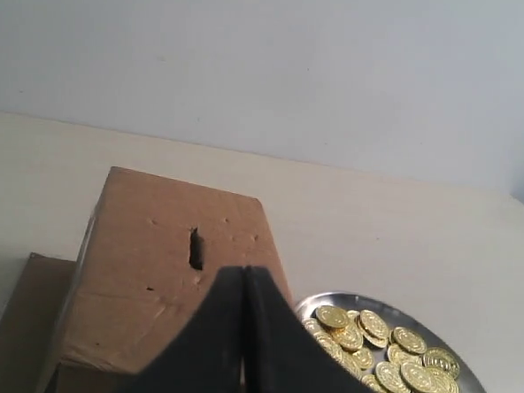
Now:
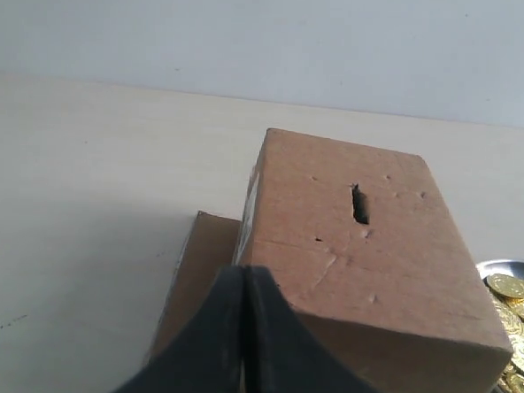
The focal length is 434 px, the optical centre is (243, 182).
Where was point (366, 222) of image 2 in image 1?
[200, 268]
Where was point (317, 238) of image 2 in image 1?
[148, 287]
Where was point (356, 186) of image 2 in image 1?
[195, 229]
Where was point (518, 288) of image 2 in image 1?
[340, 319]
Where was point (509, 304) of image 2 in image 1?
[333, 334]
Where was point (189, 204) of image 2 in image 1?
[25, 245]
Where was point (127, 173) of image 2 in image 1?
out of view
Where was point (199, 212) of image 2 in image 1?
[32, 255]
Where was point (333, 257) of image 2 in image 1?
[162, 307]
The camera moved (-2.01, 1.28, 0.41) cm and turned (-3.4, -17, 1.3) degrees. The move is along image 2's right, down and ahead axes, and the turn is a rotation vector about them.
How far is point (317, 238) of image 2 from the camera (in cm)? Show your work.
Same point in image 1: (148, 287)
Lens distortion: small
Without the rotation = (148, 287) rotated by (3.4, 17, -1.3) degrees = (281, 259)
Parallax in x = 281 - 317 = -36 px
Pixels from centre = 281 - 243 = 38 px
Depth = (focal length · move right - pixels from centre · move ahead) / parallax = (434 · (-2.01) - 38 · 0.41) / (-36) = (-872.34 - 15.58) / (-36) = -887.92 / (-36) = 24.7 cm
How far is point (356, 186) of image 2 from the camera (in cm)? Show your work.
Same point in image 1: (195, 229)
Lens distortion: small
Without the rotation = (195, 229) rotated by (3.4, 17, -1.3) degrees = (326, 203)
Parallax in x = 326 - 356 = -30 px
Pixels from centre = 326 - 243 = 83 px
Depth = (focal length · move right - pixels from centre · move ahead) / parallax = (434 · (-2.01) - 83 · 0.41) / (-30) = (-872.34 - 34.03) / (-30) = -906.37 / (-30) = 30.2 cm
